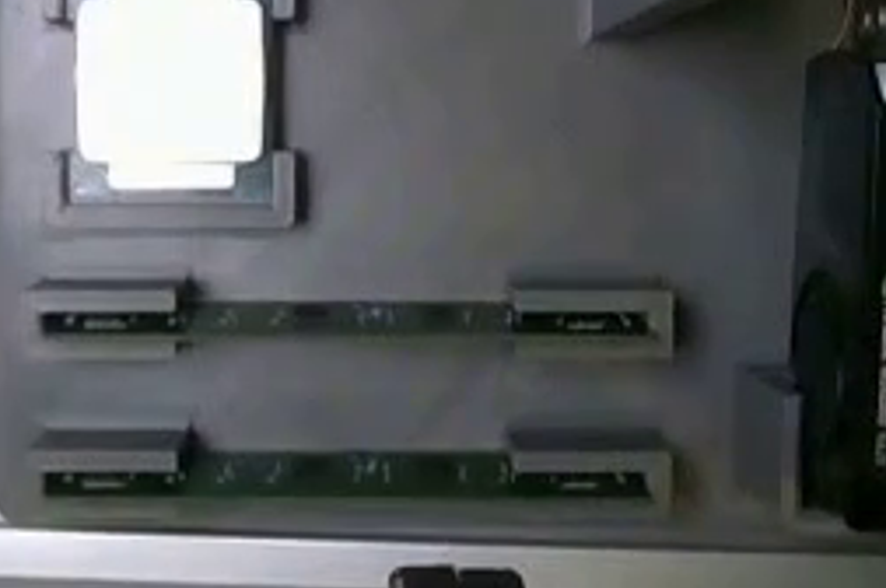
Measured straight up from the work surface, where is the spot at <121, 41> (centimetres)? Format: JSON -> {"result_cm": 2.2}
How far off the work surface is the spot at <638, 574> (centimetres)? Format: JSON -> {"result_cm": 0.0}
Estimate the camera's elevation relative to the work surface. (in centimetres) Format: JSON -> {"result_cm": 33.4}
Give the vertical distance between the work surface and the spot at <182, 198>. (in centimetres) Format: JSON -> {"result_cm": 1.9}
